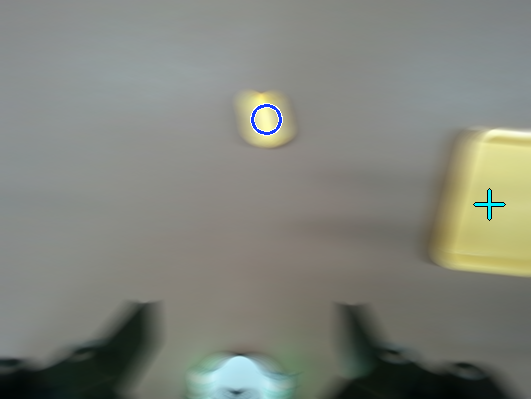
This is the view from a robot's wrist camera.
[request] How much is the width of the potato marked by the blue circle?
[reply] About 6.0cm.
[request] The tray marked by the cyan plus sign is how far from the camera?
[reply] I'd estimate 58.5cm.
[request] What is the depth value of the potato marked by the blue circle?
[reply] I'd say 52.4cm.
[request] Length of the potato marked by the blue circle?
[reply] Roughly 9.3cm.
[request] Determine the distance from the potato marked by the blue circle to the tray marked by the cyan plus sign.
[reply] Just about 43.6cm.
